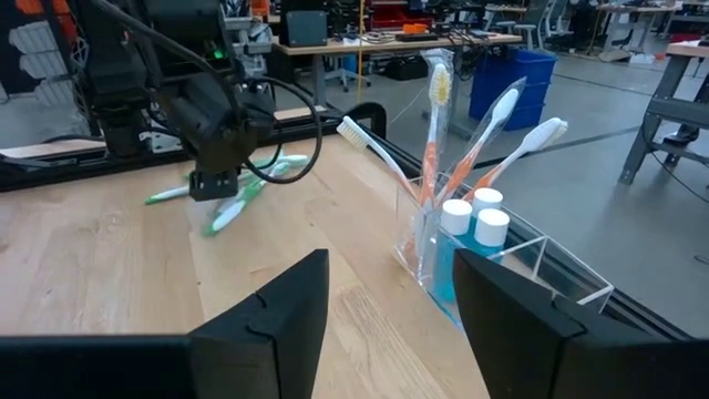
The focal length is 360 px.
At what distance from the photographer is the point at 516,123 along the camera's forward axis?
3020mm

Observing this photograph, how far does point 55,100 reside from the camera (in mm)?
2167

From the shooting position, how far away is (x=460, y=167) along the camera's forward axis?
0.327 m

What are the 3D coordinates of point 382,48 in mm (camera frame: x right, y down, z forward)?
(171, -972, 2260)

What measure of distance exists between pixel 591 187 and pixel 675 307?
96.9 centimetres

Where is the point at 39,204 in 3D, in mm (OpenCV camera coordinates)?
(-414, 5, 458)

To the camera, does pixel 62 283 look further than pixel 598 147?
No

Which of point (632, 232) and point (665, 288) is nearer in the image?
point (665, 288)

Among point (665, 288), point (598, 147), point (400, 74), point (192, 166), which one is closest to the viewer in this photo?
point (192, 166)

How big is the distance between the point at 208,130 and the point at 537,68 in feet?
10.284

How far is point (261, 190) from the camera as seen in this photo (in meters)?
0.496

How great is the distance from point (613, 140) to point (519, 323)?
137.17 inches

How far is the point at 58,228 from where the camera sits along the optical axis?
0.414 meters

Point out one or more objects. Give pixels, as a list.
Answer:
- toothbrushing station (445, 264)

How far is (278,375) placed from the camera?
2.35 inches

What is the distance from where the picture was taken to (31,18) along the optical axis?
2.099 meters

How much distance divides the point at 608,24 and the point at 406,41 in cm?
468.9

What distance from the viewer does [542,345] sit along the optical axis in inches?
2.46
